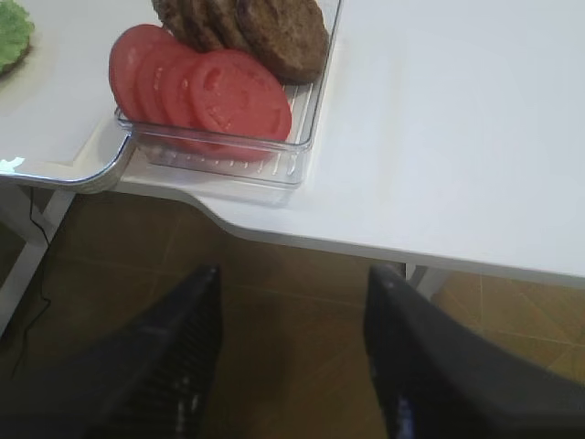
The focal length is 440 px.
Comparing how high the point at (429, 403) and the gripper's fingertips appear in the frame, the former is lower.
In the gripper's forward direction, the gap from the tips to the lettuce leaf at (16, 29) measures 31.6 cm.
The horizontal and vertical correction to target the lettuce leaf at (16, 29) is 24.0 cm to the left and 6.6 cm up.
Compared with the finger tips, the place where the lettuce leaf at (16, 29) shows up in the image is higher.
